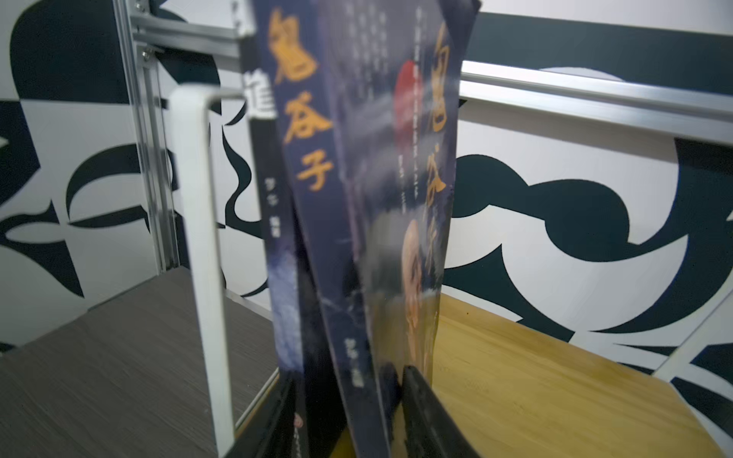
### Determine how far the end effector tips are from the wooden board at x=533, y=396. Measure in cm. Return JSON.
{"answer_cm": 17.3}

